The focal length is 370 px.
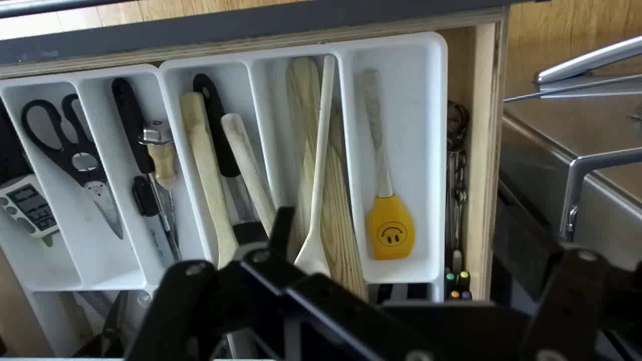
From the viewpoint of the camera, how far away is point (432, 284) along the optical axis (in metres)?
0.45

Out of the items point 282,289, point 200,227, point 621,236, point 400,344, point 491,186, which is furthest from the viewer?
point 200,227

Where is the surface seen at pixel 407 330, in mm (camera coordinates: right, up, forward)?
(17, -30, 76)

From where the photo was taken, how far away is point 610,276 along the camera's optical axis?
0.11 meters

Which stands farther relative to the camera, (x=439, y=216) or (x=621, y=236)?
(x=439, y=216)

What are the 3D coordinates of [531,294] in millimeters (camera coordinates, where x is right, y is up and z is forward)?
(75, -40, 132)

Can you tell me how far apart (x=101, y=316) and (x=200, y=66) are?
16.70 inches

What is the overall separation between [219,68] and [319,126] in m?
0.12

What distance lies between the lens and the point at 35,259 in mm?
522

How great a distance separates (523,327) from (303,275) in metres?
0.06

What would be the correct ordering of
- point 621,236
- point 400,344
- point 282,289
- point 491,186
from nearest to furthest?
point 400,344, point 282,289, point 621,236, point 491,186

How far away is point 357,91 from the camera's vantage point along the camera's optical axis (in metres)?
0.40

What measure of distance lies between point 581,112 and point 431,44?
185mm

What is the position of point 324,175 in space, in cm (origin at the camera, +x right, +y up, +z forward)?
(0.1, 0.8, 40.6)

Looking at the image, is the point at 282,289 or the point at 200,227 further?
the point at 200,227

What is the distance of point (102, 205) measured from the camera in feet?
1.59

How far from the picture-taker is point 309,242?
418mm

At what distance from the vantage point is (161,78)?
37.6 centimetres

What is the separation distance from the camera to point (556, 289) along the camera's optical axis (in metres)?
0.09

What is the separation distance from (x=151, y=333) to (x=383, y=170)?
363 millimetres

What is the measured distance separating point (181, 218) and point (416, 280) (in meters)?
0.31

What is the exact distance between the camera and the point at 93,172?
0.46 m

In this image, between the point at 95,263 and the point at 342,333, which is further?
the point at 95,263
